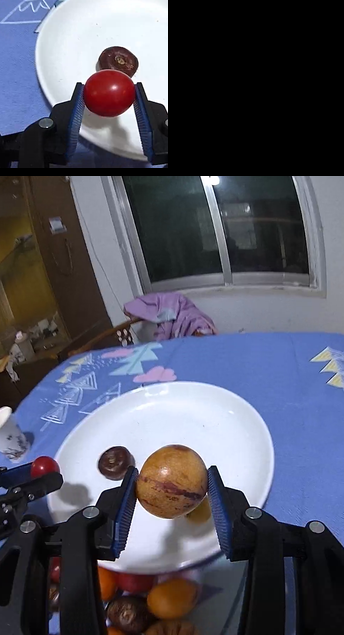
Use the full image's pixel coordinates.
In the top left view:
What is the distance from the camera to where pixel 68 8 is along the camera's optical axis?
0.753 ft

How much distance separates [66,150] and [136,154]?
3.07 inches

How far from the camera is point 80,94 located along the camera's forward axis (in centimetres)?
11.3

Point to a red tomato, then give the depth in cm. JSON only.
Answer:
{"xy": [109, 93], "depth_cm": 10.8}

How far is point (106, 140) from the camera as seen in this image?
14.3 cm

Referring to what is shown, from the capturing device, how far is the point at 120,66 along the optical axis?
185mm

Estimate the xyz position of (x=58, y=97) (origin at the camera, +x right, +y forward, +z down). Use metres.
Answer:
(-0.023, 0.164, 0.012)

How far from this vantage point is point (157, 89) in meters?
0.20

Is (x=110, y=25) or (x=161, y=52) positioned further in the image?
(x=110, y=25)

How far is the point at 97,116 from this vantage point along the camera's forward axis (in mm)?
174

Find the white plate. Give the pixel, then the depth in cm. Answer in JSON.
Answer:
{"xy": [153, 25], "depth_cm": 25.2}

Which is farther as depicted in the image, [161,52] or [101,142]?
[161,52]

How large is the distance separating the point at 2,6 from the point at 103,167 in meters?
0.28

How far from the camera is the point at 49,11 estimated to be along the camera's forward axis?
0.881 feet

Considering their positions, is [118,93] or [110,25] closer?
[118,93]

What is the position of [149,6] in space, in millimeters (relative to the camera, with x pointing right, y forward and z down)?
(102, 260, -119)

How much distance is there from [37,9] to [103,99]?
0.724 ft

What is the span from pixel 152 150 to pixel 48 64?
5.46 inches

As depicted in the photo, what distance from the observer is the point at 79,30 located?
23.4 cm

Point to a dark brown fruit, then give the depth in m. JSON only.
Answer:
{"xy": [118, 60], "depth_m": 0.188}
